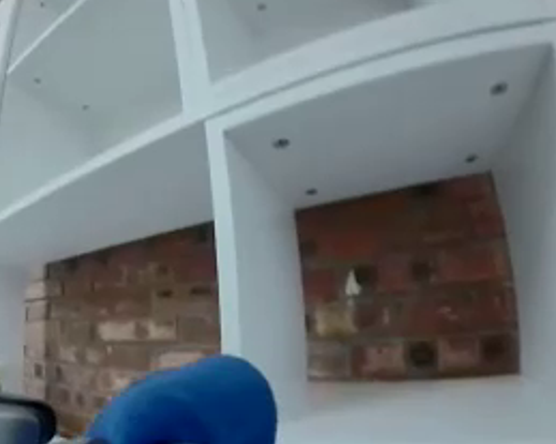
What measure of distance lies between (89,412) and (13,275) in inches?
16.30

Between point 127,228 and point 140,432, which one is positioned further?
point 127,228

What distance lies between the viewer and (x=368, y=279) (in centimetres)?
51.0

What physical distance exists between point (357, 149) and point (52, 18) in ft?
2.598

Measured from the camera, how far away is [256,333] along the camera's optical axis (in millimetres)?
249

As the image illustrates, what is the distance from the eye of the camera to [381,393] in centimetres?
34.9

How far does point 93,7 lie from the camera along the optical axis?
425 mm

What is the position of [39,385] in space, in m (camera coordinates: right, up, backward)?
(-0.619, -0.452, -0.644)

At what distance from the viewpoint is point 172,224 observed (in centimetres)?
52.1

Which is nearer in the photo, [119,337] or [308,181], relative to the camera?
[308,181]

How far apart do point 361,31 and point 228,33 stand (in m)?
0.211

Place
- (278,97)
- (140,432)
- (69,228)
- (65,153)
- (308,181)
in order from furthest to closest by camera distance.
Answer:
(65,153) > (69,228) > (308,181) > (278,97) > (140,432)

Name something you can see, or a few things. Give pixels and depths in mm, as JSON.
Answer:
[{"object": "cloth", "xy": [181, 417], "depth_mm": 97}]

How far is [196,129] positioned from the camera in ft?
0.947

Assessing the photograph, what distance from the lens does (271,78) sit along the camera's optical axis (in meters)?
0.262

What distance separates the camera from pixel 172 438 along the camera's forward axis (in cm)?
9.1

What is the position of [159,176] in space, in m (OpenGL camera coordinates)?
(-0.131, 0.055, -0.359)

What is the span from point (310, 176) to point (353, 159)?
0.050 meters
